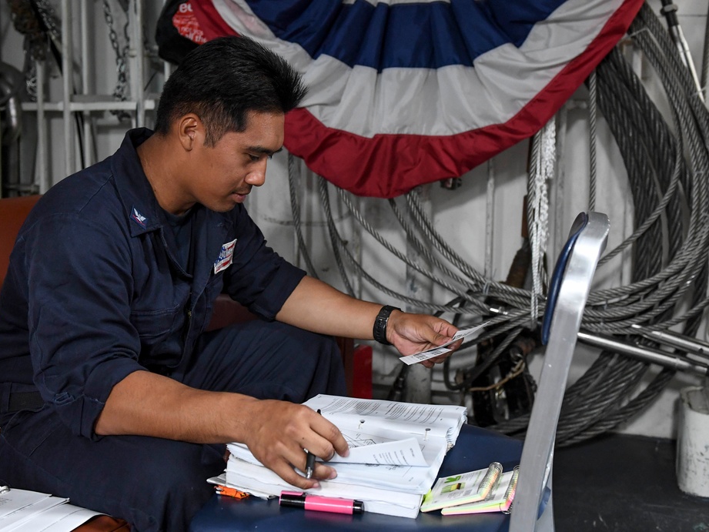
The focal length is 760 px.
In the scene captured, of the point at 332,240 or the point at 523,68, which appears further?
the point at 332,240

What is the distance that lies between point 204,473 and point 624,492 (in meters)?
1.39

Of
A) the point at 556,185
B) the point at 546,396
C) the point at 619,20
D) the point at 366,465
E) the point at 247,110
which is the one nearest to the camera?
the point at 546,396

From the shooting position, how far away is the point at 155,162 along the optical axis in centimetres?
144

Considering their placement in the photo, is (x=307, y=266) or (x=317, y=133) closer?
(x=317, y=133)

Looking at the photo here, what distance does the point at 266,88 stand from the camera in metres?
1.37

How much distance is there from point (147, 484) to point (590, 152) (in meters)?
1.70

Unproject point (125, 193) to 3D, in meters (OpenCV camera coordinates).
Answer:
(-0.41, -0.13, 1.35)

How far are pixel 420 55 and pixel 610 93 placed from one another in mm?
574

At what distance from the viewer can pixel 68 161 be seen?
8.99 ft

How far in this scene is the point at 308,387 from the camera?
5.39 ft

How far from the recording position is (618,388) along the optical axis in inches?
90.2

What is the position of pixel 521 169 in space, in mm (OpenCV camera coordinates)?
(549, -316, 2494)

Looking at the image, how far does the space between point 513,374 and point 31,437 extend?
152 centimetres

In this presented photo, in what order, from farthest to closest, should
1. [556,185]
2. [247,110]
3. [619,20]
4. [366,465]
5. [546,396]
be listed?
[556,185]
[619,20]
[247,110]
[366,465]
[546,396]

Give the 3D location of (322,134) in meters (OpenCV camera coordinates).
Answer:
(-0.09, -0.38, 2.17)

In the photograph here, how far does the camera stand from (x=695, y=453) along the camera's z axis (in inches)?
81.4

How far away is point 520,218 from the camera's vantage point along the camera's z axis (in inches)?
99.1

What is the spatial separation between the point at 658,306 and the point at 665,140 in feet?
1.59

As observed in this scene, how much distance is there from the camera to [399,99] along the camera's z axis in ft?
7.07

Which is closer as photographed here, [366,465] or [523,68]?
[366,465]

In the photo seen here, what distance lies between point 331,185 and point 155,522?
169cm

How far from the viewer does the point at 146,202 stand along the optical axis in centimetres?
138
